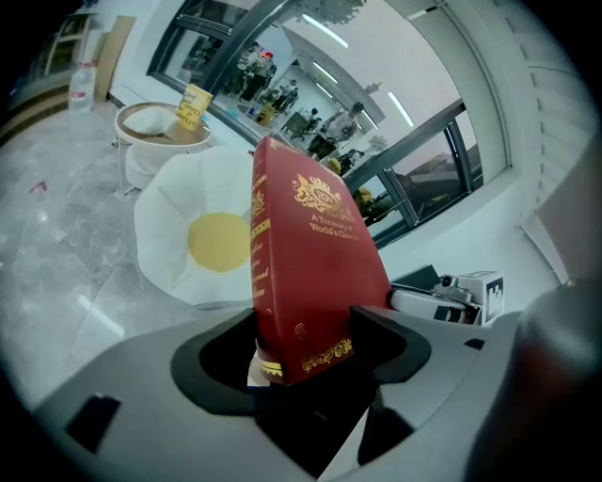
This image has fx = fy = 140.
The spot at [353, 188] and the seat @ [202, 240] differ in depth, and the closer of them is the seat @ [202, 240].
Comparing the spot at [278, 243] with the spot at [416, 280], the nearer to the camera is the spot at [278, 243].
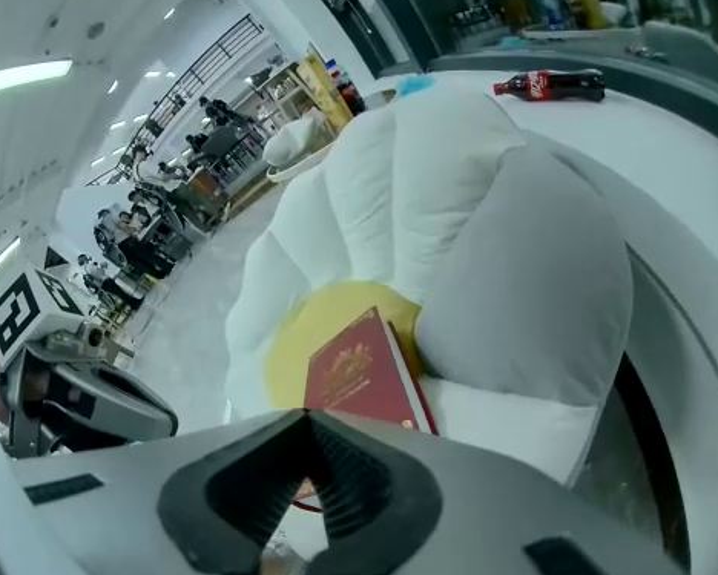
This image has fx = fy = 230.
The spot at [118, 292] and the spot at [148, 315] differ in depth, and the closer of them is the spot at [148, 315].
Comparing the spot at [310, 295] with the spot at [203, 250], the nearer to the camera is the spot at [310, 295].
